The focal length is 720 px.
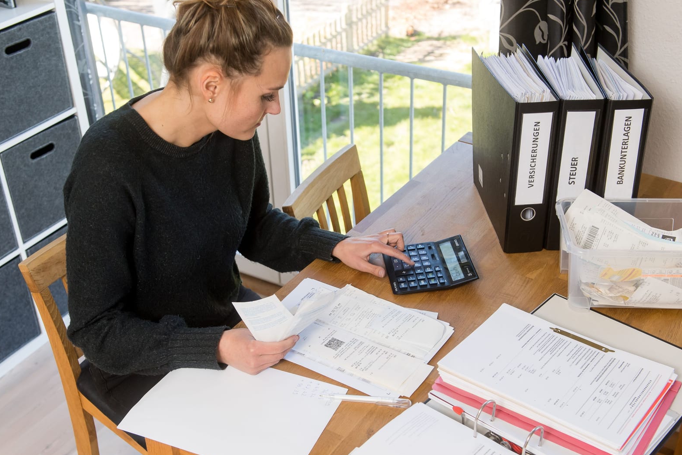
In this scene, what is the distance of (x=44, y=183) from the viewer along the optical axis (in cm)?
232

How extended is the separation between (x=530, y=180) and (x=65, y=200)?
2.82 feet

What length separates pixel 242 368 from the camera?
44.1 inches

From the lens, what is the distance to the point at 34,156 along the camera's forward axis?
2299 mm

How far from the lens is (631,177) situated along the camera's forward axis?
1.37 metres

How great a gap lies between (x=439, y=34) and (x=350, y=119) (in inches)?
20.4

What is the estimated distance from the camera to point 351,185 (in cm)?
170

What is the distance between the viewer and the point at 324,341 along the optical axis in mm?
1185

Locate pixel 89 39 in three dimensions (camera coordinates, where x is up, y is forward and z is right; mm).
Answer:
(658, 2521, -882)

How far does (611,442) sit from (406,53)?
1.42 m

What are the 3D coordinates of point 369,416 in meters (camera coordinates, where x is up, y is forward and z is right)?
(-0.27, 1.04, 0.04)

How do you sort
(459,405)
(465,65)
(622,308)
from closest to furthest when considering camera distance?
(459,405)
(622,308)
(465,65)

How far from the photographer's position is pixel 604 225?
1.24 meters

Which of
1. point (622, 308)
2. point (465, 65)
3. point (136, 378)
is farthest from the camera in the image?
point (465, 65)

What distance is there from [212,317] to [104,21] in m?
1.44

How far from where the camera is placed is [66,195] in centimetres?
127

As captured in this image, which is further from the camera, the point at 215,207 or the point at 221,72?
the point at 215,207

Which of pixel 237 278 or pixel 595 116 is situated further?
pixel 237 278

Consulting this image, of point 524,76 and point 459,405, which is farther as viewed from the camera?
point 524,76

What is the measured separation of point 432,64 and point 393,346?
1140 mm

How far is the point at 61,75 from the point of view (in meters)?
2.29

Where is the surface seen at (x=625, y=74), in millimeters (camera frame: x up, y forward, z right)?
(299, 1419, 557)

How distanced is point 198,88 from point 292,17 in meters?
1.06
